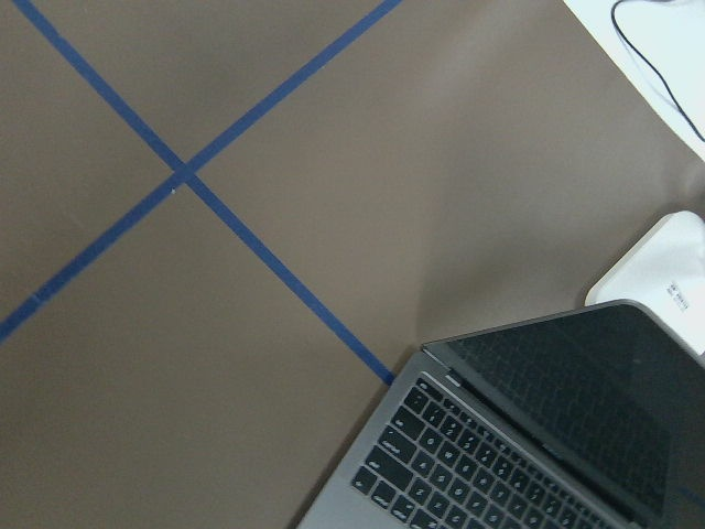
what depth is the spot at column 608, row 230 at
50cm
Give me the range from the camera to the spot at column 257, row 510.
38cm
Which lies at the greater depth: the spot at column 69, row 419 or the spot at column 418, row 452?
the spot at column 418, row 452
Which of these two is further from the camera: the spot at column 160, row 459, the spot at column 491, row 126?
the spot at column 491, row 126
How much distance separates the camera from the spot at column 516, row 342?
33cm
